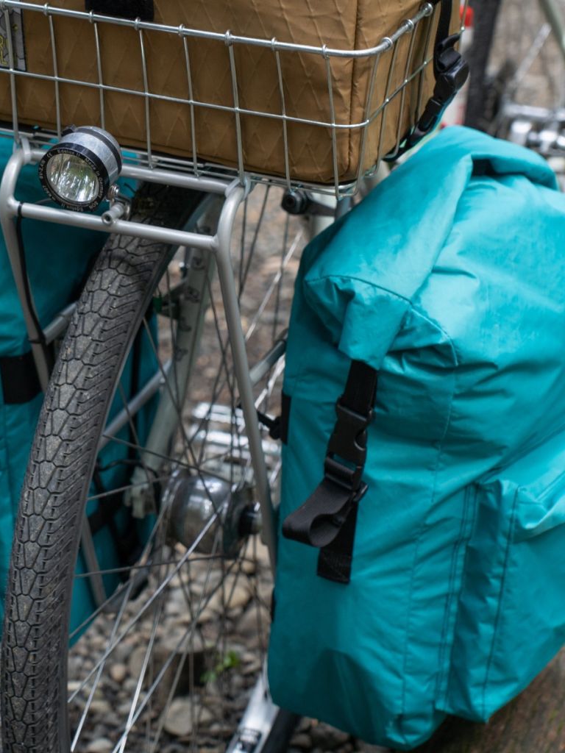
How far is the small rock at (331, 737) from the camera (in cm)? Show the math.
Edges: (310, 731), (352, 748)
Actual size ≈ 4.5 cm
Size in the image = √((352 − 310)² + (748 − 731)²) = 45 px
Focal length ≈ 2850 px
Depth = focal length × actual size ÷ size in the image = 2850 × 4.5 ÷ 45 = 285.0 cm
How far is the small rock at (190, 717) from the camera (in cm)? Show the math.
Edges: (163, 717), (212, 717)
Actual size ≈ 4.9 cm
Size in the image = 212 − 163 = 49 px
Depth = focal length × actual size ÷ size in the image = 2850 × 4.9 ÷ 49 = 285.0 cm
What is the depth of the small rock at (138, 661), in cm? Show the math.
Edges: (138, 647), (136, 676)
Actual size ≈ 3.1 cm
Size in the image = √((138 − 136)² + (676 − 647)²) = 29 px
Depth = focal length × actual size ÷ size in the image = 2850 × 3.1 ÷ 29 = 304.7 cm
